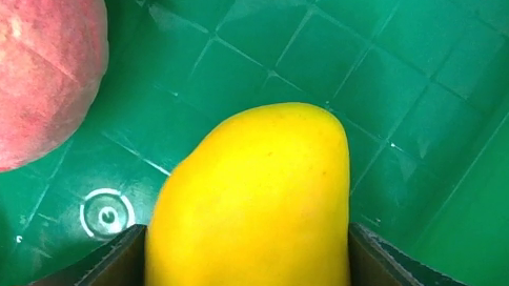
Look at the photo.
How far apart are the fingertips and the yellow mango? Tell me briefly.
3.3 centimetres away.

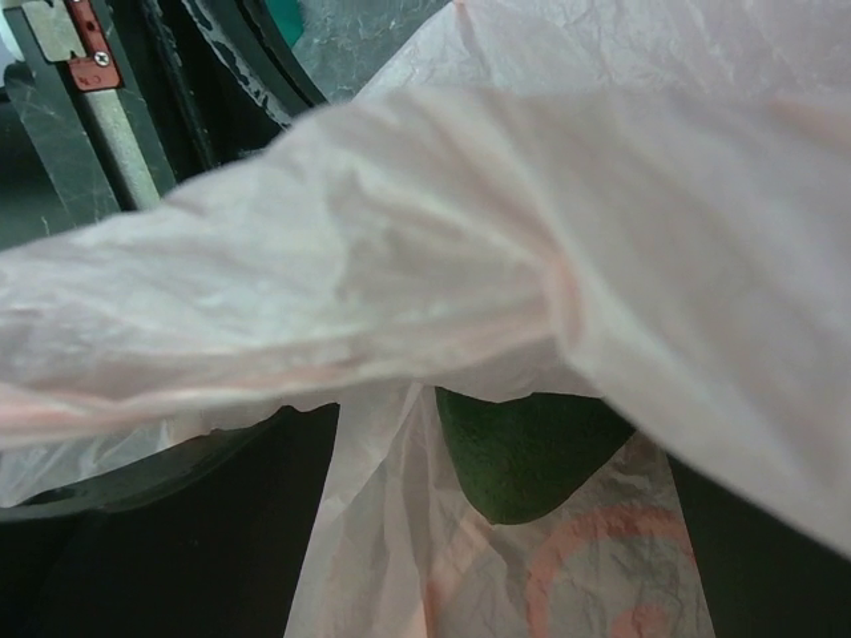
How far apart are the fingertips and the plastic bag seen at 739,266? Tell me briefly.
7.3 centimetres away.

